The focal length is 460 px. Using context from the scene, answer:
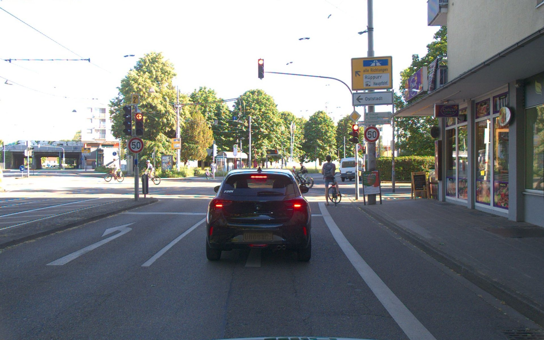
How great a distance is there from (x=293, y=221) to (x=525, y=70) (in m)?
6.37

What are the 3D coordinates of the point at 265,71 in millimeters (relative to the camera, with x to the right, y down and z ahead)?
(-509, -4153, 20863)

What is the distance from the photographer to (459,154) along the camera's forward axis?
15225 millimetres

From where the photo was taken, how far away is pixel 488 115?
12.7m

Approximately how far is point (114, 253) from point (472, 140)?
35.1ft

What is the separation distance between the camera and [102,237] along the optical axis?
9.60 m

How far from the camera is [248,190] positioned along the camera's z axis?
23.3ft

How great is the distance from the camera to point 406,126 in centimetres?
3993

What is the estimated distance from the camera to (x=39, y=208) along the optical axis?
15817mm

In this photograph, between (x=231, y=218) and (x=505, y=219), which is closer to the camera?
(x=231, y=218)

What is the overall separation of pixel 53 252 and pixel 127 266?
1924mm

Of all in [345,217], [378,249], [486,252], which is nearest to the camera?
[486,252]

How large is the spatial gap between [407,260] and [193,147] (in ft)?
185

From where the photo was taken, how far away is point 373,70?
1750 centimetres

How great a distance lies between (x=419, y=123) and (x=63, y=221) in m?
36.7

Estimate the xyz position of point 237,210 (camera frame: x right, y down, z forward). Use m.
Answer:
(-0.59, 0.63, 7.00)

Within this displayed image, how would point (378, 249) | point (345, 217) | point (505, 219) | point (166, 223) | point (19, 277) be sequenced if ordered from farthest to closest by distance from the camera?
point (345, 217) → point (166, 223) → point (505, 219) → point (378, 249) → point (19, 277)

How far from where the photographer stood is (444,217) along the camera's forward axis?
11.8 metres

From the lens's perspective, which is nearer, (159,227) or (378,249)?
(378,249)

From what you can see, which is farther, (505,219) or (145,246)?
(505,219)

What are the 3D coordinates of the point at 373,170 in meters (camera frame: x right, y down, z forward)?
(8.06, 0.22, 38.02)

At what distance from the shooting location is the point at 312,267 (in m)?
6.98

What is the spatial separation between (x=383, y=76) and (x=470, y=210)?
6401mm
